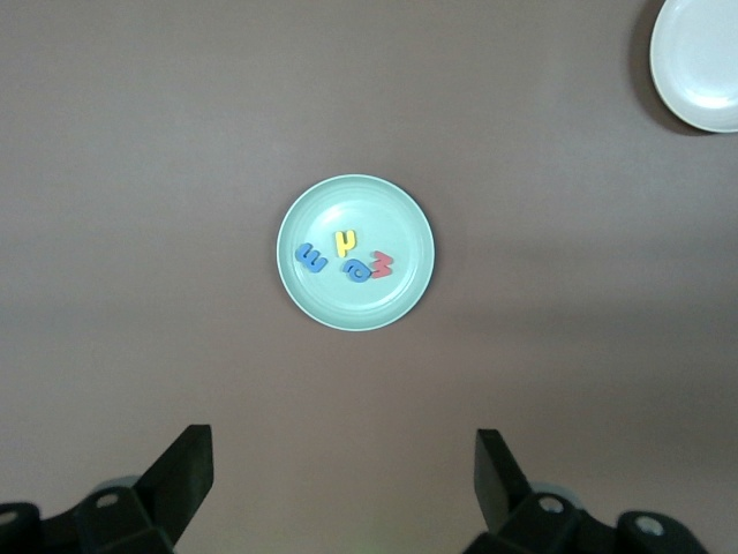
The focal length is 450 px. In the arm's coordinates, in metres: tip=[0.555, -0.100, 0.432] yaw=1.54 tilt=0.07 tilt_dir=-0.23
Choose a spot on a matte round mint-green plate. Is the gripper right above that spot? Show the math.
Matte round mint-green plate: at (398, 207)
Where the gripper would land: (369, 279)
Error right in the image ≈ 0.039 m
Error up in the image ≈ 0.093 m
Image right, in the arm's axes = (cos(yaw), sin(yaw)) = (cos(1.54), sin(1.54)) = (0.031, 1.000)
Image up, in the arm's axes = (-sin(yaw), cos(yaw)) = (-1.000, 0.031)
Move = error right · image right + error up · image up = 0.039 · (0.031, 1.000) + 0.093 · (-1.000, 0.031) = (-0.092, 0.042) m
Goal = tip + move = (0.555, -0.100) + (-0.092, 0.042) = (0.463, -0.058) m
Distance to move = √((-0.092)² + 0.042²) = 0.101 m
Lined up (within 0.02 m)? 0.101 ≥ 0.02, so no
